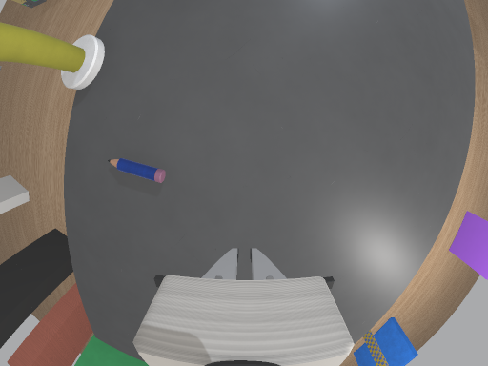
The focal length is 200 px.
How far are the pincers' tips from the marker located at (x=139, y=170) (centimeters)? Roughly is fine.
Close to 16 cm.
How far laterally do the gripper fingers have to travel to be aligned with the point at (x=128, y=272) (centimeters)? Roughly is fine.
About 21 cm left, I think.
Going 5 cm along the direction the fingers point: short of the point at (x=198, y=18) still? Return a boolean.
true
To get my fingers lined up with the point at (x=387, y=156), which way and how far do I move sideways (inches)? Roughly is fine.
Best guess: 8 in right.
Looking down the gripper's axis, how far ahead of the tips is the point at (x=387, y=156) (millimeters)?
81 mm or so.
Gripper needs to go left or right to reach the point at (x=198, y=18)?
Going by the photo, left.
